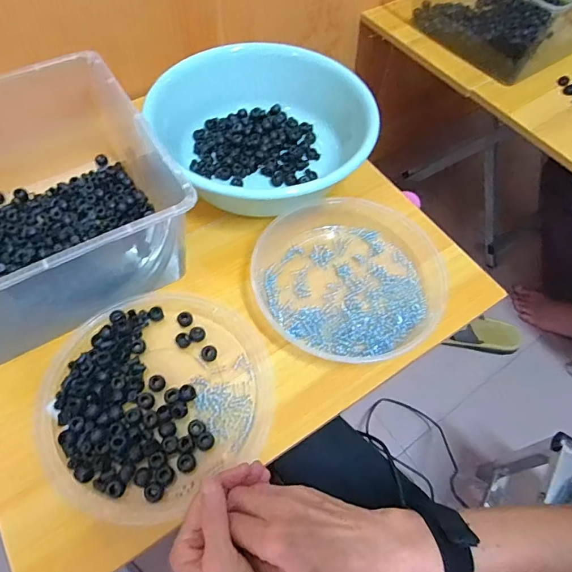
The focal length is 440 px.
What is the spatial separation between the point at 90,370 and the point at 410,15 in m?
0.85

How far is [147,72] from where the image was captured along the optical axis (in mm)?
689

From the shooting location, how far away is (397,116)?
1142 mm

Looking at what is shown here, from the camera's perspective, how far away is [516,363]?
1028 millimetres

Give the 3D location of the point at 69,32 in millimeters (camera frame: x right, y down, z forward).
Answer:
(-298, -349, 601)

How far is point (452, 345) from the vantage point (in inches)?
40.11

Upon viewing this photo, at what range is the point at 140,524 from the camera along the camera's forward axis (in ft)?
1.28

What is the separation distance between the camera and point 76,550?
368mm

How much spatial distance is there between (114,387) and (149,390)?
3.6cm

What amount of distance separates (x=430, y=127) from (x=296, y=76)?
578 millimetres

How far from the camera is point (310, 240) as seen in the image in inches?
22.60

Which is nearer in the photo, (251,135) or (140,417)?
(140,417)

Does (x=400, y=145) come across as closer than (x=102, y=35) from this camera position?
No

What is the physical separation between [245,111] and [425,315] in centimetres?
42.4

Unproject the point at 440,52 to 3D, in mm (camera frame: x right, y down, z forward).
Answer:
(286, -432, 809)

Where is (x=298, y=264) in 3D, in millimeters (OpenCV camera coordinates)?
(15, -27, 556)

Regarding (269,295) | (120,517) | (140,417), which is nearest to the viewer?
(120,517)

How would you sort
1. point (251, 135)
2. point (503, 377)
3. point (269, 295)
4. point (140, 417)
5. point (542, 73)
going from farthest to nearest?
point (503, 377) > point (542, 73) > point (251, 135) > point (269, 295) > point (140, 417)

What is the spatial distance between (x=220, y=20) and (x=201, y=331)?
20.75 inches

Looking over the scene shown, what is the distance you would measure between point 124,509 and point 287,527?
7.28 inches

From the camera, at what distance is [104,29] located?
2.044ft

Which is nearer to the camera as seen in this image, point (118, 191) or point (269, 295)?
point (269, 295)

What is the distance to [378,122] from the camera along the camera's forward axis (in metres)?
0.56
